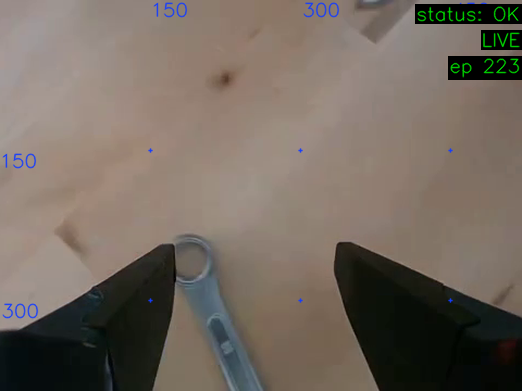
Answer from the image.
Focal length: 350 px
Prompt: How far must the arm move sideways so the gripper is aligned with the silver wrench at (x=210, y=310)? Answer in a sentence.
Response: Taken left-right from the claw, the silver wrench at (x=210, y=310) is located 1.5 centimetres left.

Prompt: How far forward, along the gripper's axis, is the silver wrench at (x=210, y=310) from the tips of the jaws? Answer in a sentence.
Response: The forward distance from the fingertips along the tool axis to the silver wrench at (x=210, y=310) is 1.6 centimetres.

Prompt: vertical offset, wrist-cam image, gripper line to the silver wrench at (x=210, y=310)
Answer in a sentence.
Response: On the wrist cam picture, the silver wrench at (x=210, y=310) is away from where the fingers aim, vertically, by 3.1 centimetres down.

